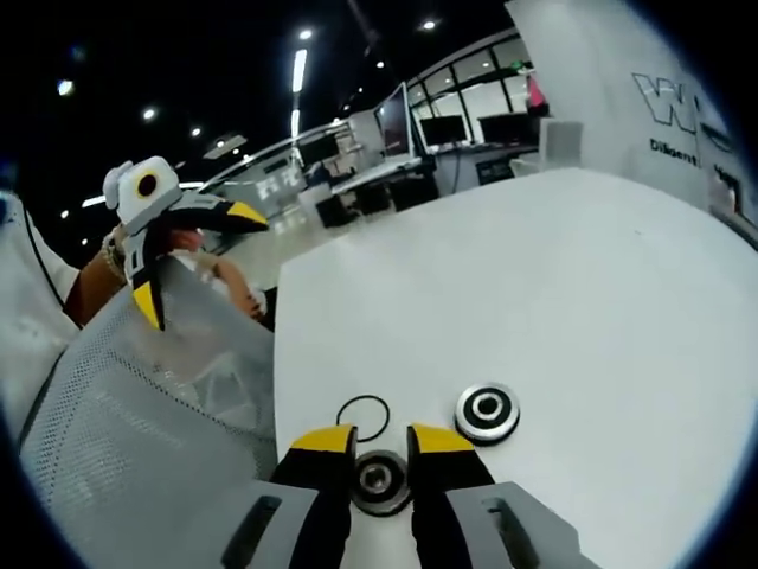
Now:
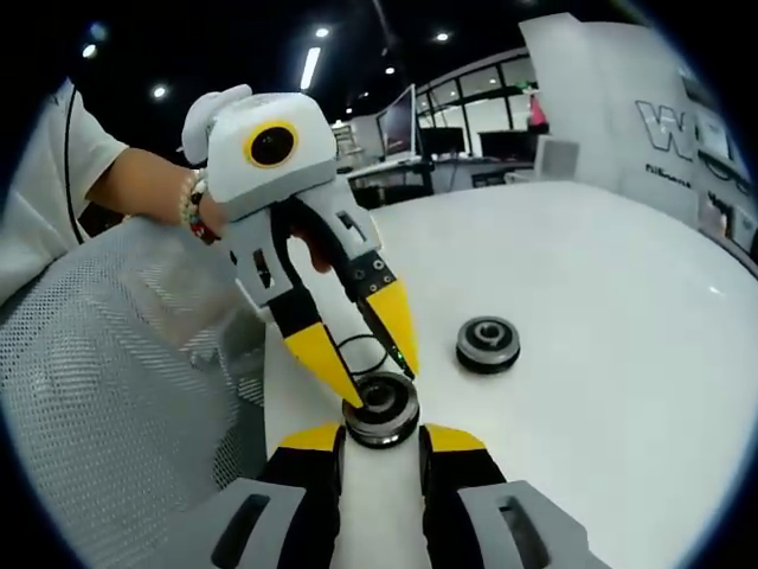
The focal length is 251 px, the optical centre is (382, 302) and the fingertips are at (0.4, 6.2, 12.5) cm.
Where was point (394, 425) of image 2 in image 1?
[391, 504]
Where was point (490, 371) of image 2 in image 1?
[490, 443]
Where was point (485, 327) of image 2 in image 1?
[483, 400]
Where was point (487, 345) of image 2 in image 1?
[486, 422]
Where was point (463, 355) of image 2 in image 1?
[462, 431]
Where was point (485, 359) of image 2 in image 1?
[484, 436]
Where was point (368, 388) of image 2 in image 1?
[367, 468]
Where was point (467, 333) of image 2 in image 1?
[465, 408]
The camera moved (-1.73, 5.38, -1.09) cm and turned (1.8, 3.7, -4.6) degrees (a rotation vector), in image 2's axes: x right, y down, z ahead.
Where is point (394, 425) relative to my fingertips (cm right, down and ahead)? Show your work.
Same point in image 1: (391, 504)
Lens distortion: too large to triangulate
Depth ≈ 11.2 cm
Right of the camera ≈ 0.6 cm
Down from the camera ≈ 6.0 cm
Offset = (right, down, depth) − fingertips = (0.6, 6.0, 11.2) − (0.4, 6.2, 12.5) = (0.2, -0.2, -1.3) cm
If I closed now, would that point be between the fingertips? yes
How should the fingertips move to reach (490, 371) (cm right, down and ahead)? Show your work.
Same point in image 1: (490, 443)
Lens distortion: too large to triangulate
Depth ≈ 13.9 cm
Right of the camera ≈ 6.6 cm
Down from the camera ≈ 4.3 cm
Offset = (right, down, depth) − fingertips = (6.6, 4.3, 13.9) − (0.4, 6.2, 12.5) = (6.2, -1.9, 1.4) cm
If I closed now, would that point be between the fingertips? no
